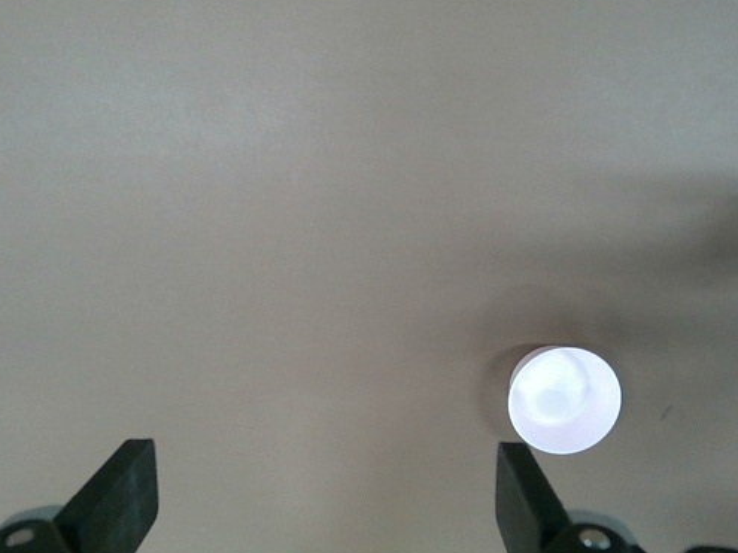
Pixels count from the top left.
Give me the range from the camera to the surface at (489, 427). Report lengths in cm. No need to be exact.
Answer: The surface at (489, 427) sits about 67 centimetres away.
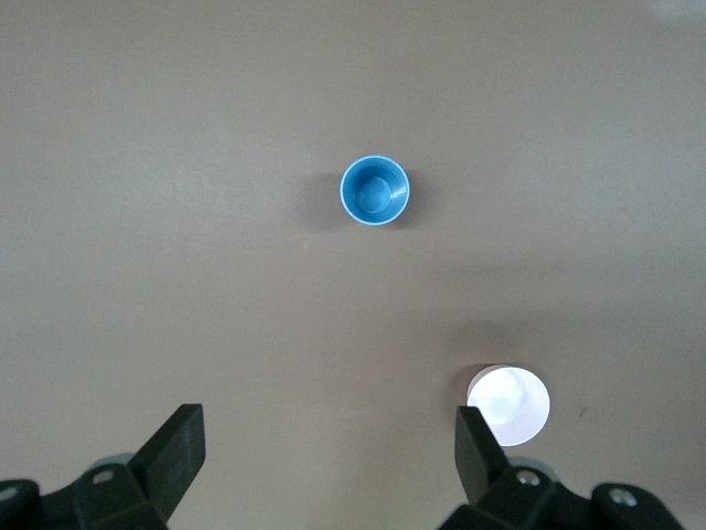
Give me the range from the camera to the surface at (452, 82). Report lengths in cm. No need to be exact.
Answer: The surface at (452, 82) sits about 60 centimetres away.
